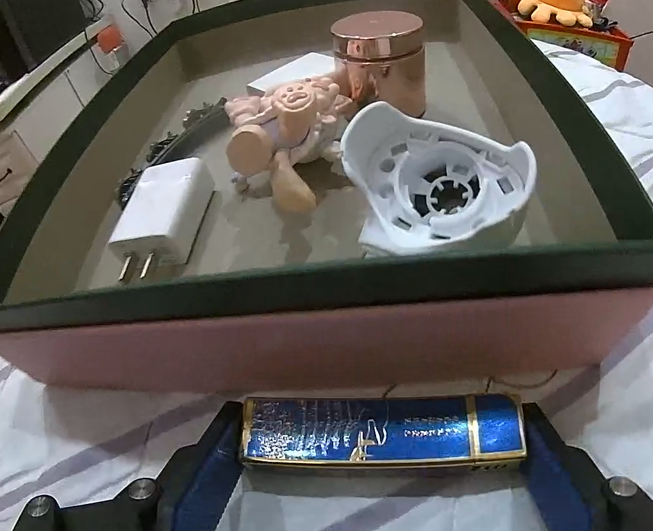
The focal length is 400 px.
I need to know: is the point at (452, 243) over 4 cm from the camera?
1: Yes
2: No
1
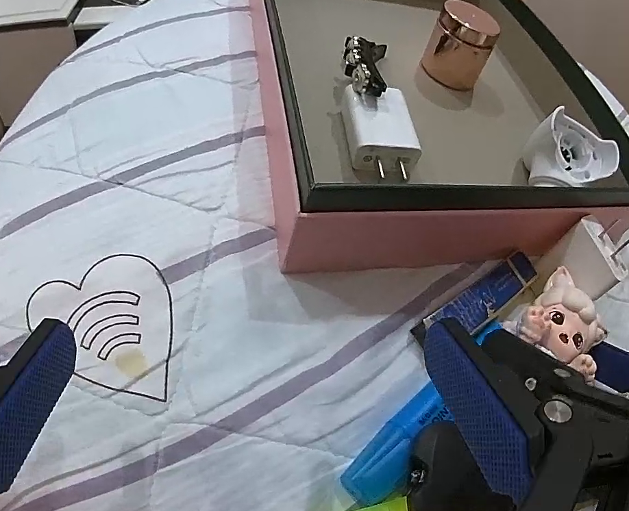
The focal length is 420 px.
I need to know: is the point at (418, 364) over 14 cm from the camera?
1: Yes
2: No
1
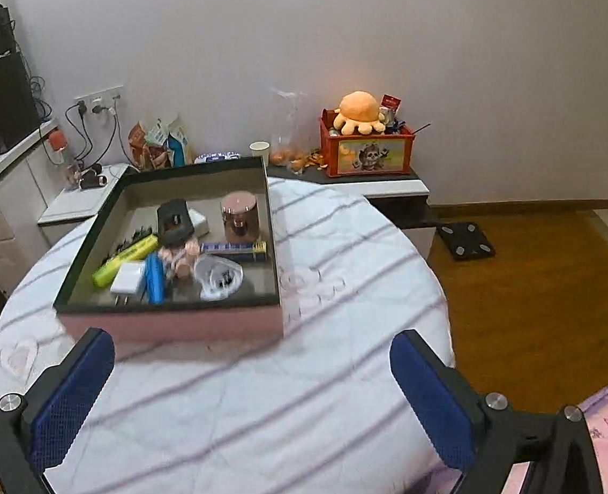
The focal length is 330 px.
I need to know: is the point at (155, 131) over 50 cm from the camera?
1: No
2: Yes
2
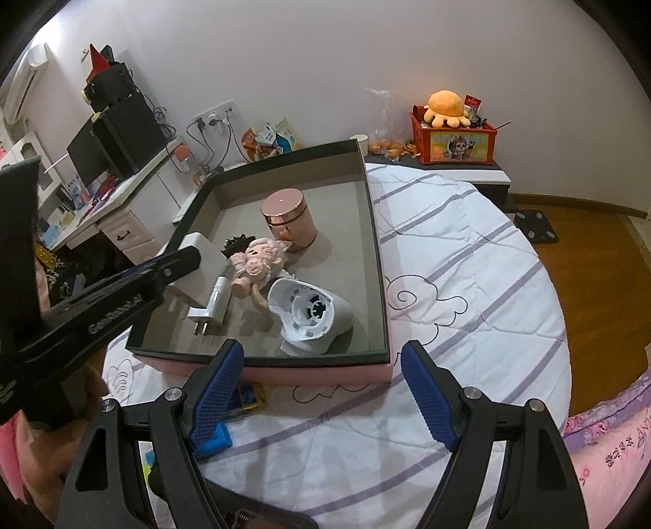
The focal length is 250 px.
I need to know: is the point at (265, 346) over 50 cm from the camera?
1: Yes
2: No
2
